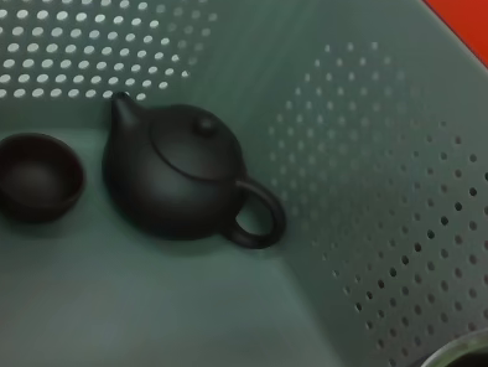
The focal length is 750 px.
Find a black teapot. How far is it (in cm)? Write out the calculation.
Position in the image: (175, 175)
Edge pixels: (103, 158), (257, 182)
Apparent size = √((257 - 103)² + (182 - 158)²) = 156 px
Actual size ≈ 8.4 cm
Distance = focal length × actual size / apparent size = 750 × 8.4 / 156 = 40.4 cm
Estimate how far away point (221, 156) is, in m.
0.392
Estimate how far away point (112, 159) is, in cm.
39.8
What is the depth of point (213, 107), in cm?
44.3
